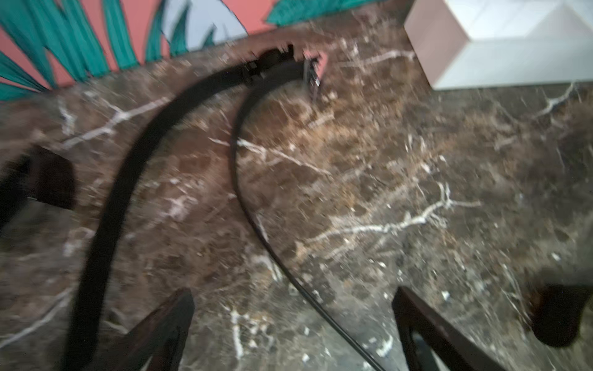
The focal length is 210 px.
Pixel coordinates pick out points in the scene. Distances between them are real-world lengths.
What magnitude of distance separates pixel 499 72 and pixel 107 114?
0.587 metres

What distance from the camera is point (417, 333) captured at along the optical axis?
0.080 metres

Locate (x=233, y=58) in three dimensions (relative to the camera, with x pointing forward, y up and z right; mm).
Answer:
(345, 188, -97)

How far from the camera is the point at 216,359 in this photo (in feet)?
0.650

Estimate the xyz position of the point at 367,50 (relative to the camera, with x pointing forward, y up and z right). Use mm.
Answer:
(367, 214, 134)

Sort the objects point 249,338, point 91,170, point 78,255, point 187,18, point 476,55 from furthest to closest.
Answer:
point 187,18
point 476,55
point 91,170
point 78,255
point 249,338

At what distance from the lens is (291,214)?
0.253 metres

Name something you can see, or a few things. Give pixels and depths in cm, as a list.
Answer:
- marble table (417, 160): 28.7 cm
- wider-looking belt (127, 180): 24.7 cm

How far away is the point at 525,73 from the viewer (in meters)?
0.330

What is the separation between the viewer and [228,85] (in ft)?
1.042

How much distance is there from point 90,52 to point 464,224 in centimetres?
58.1

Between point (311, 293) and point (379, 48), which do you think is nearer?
point (311, 293)

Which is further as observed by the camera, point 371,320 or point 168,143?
point 168,143

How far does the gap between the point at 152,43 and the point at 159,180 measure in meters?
0.242

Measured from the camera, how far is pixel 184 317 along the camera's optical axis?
8.9cm

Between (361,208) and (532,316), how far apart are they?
20.2 cm

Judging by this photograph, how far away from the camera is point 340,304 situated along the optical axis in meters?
0.219

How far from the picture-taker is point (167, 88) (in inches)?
12.50
